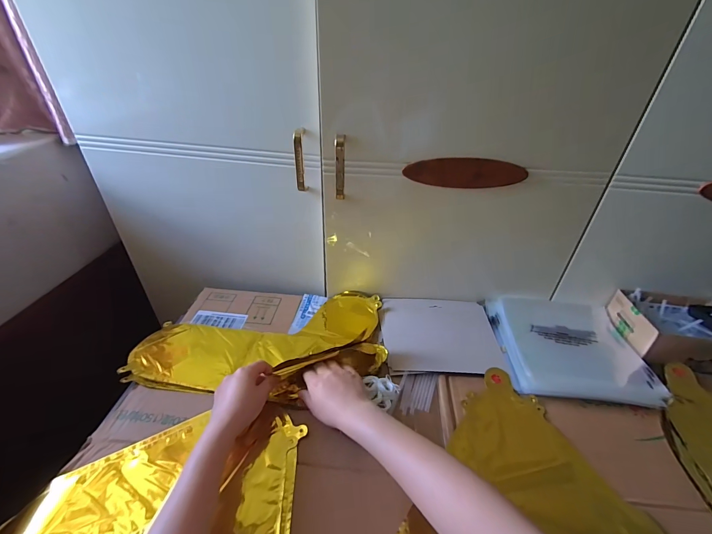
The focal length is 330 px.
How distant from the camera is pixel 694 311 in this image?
2.105 feet

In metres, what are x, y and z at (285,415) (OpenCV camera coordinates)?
(-0.102, 0.216, 0.479)

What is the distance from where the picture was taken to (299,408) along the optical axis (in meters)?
0.487

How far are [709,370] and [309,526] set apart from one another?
0.717 m

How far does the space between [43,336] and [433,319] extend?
2.845ft

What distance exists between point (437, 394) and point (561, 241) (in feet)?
1.196

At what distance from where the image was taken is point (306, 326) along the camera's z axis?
0.618 meters

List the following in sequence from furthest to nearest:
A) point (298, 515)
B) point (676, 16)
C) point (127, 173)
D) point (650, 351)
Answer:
point (127, 173) > point (650, 351) > point (676, 16) > point (298, 515)

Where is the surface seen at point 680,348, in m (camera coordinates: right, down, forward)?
(0.556, 0.140, 0.564)

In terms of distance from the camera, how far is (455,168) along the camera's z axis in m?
0.522

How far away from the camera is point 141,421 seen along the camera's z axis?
1.512 feet

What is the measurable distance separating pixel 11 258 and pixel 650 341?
1.209m

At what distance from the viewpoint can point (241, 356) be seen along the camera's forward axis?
551mm

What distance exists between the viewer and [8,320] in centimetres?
68.1

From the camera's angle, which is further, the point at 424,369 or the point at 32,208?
the point at 32,208

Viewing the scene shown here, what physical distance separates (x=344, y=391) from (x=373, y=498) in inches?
4.90

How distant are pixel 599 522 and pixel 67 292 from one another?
1075mm

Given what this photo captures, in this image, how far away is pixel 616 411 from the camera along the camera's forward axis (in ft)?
1.644

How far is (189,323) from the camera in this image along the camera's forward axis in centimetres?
62.1

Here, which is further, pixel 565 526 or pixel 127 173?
pixel 127 173

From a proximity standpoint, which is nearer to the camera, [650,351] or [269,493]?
[269,493]

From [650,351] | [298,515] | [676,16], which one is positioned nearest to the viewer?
[298,515]

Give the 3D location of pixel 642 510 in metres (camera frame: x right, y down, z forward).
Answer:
(0.346, 0.294, 0.397)
